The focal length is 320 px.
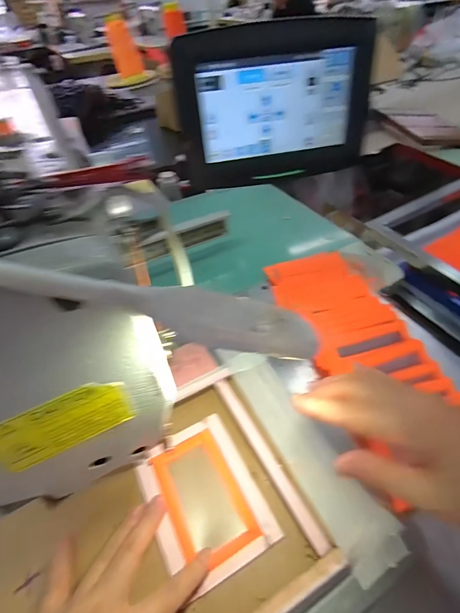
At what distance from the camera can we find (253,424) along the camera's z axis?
32.4cm

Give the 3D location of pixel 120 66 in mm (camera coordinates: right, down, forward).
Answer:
(-234, -515, 687)

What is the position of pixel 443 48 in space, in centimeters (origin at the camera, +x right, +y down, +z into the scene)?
(107.8, -130.3, 161.8)

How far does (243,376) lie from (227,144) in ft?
0.838

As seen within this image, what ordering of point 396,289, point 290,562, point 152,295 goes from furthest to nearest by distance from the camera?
point 396,289, point 290,562, point 152,295

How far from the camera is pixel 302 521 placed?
0.872ft

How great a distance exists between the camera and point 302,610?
0.231 m

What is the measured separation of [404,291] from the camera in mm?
711

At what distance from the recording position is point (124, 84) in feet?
2.340

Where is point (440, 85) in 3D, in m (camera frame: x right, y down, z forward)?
(0.894, -0.942, 1.364)

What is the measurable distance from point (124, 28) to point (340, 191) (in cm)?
80.8

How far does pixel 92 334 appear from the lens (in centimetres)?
13.4

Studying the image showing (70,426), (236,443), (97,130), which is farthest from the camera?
(97,130)

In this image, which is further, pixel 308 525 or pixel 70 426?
pixel 308 525

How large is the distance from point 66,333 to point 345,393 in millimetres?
185

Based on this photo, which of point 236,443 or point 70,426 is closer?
point 70,426

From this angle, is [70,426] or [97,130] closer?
[70,426]

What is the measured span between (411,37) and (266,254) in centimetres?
209.0

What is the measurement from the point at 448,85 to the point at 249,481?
1752 mm

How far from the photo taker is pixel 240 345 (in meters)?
0.144

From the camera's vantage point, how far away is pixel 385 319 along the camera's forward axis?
39.3 cm

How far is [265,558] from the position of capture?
0.854 feet

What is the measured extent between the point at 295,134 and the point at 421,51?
203.4 centimetres
